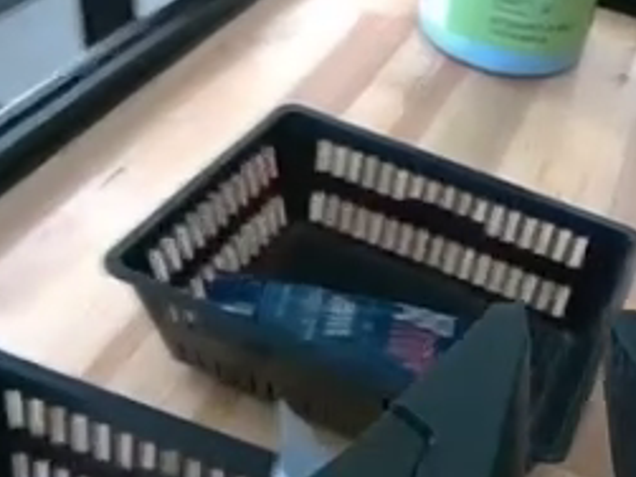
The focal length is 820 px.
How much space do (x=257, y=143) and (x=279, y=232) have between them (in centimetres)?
4.3

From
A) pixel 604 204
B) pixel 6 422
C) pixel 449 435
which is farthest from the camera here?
pixel 604 204

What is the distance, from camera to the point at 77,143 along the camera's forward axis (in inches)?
16.09

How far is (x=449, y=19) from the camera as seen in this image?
470 mm

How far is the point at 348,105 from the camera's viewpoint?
44.4 cm

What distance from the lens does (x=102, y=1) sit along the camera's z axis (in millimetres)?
496

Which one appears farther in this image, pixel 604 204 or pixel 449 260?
pixel 604 204

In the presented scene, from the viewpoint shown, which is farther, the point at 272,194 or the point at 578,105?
the point at 578,105

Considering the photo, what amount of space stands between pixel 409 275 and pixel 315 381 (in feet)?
0.294

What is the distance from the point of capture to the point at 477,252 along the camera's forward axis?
327 millimetres

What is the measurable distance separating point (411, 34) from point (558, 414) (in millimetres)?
318

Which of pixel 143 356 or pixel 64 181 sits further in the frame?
pixel 64 181

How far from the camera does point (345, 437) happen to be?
28.7cm

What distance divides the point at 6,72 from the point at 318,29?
167.5 cm

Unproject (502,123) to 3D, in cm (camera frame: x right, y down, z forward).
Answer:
(10.1, -6.3, 43.8)

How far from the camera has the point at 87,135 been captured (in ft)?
1.359

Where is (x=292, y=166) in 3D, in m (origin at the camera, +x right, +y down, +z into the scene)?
(-0.009, -0.030, 0.349)

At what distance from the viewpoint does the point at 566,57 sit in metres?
0.472

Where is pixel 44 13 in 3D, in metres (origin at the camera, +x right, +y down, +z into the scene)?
(-0.668, -0.565, 2.220)

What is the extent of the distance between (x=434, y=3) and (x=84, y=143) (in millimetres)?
209

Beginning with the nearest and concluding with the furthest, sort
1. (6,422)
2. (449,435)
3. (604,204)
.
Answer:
(449,435) → (6,422) → (604,204)

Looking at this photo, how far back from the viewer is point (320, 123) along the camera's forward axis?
1.108 feet
